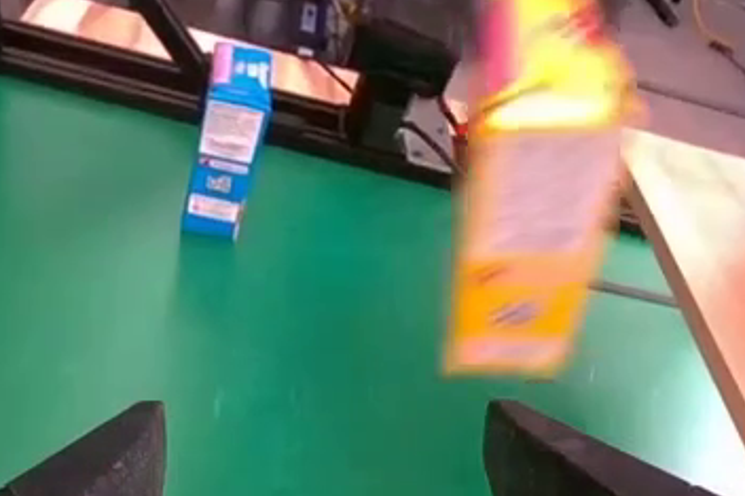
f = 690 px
Query: Does the left side of the frame lie nearer to the yellow cereal box @ (557, 81) than the right side does?
Result: no
Query: With x increasing rightward, is the step dx from the yellow cereal box @ (557, 81) to the image centre positive?
Result: no
